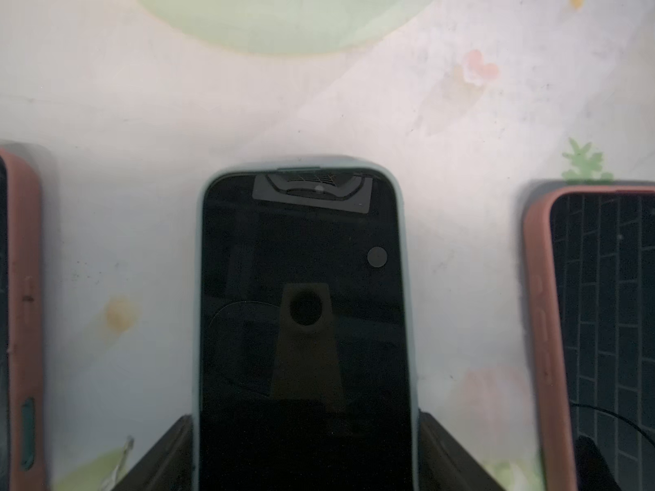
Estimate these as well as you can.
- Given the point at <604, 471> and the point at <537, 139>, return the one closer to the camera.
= point at <604, 471>
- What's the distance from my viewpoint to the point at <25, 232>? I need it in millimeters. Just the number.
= 89
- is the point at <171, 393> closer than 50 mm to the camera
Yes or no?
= No
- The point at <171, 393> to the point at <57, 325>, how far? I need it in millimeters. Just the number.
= 49
